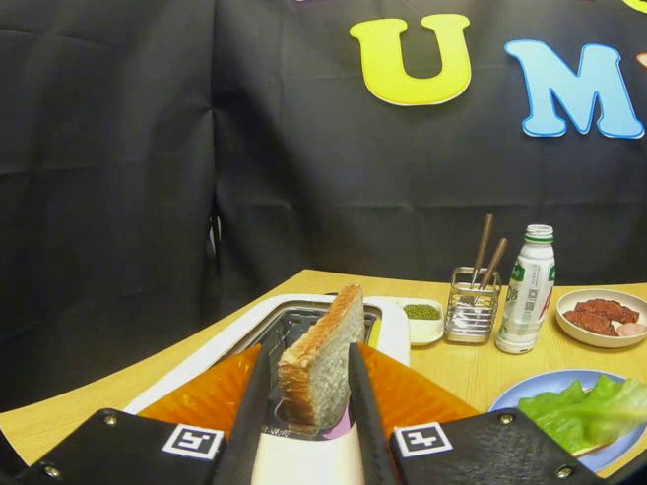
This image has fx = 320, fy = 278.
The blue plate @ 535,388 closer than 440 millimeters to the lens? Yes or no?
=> Yes
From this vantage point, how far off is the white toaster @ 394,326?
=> Approx. 214 millimeters
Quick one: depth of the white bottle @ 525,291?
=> Approx. 361 millimeters
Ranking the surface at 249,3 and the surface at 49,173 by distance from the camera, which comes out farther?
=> The surface at 249,3
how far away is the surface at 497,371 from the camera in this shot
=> Approx. 356 millimeters
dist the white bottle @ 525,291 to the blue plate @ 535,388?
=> Approx. 149 millimeters
